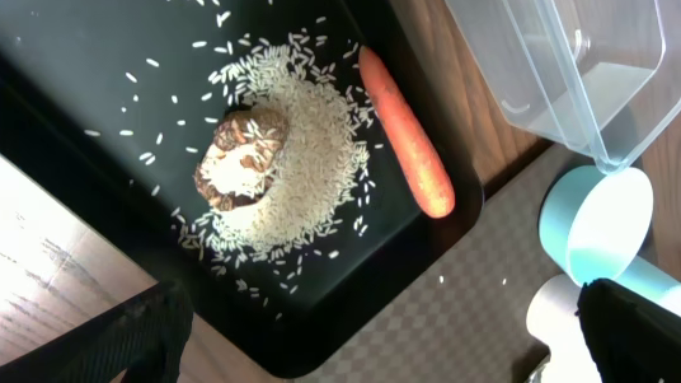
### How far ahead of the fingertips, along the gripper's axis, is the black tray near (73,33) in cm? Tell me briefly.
The black tray: 13.2 centimetres.

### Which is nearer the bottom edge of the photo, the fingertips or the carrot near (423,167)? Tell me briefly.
The fingertips are nearer the bottom of the photo than the carrot near (423,167).

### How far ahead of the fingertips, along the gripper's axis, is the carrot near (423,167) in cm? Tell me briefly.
The carrot: 18.4 centimetres.

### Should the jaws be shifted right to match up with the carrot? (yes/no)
yes

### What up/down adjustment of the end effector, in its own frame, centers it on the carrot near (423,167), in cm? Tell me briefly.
The gripper should go 6.3 centimetres down.

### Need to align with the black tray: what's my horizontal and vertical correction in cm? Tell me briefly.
It needs 15.2 centimetres to the left and 3.8 centimetres up.

